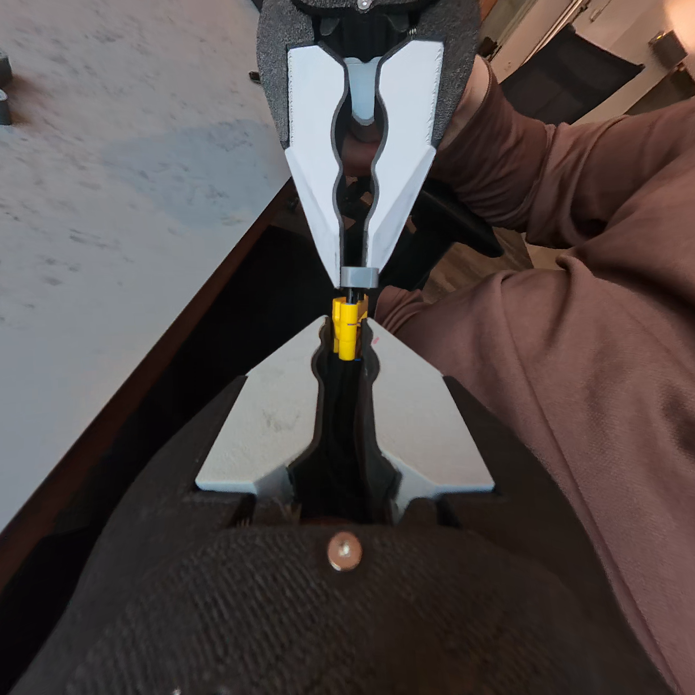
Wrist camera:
Of the two, pixel [413, 160] and the dark folding chair near [564, 75], which is closest to the camera? Answer in JSON.
Answer: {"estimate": "pixel [413, 160]"}
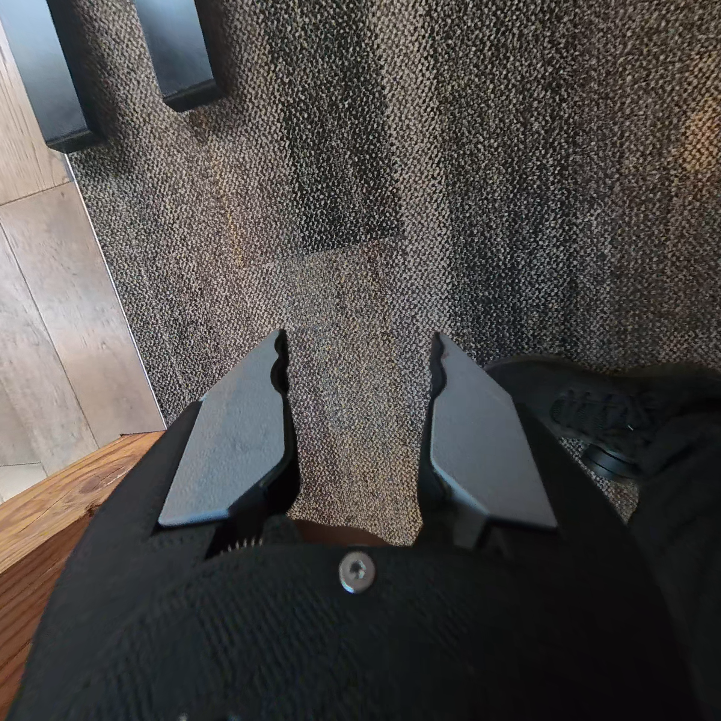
Of the two, the grey plank floor near [47, 312] and the carpet near [390, 175], which is closest to the camera? Answer in JSON.
Answer: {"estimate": "carpet"}
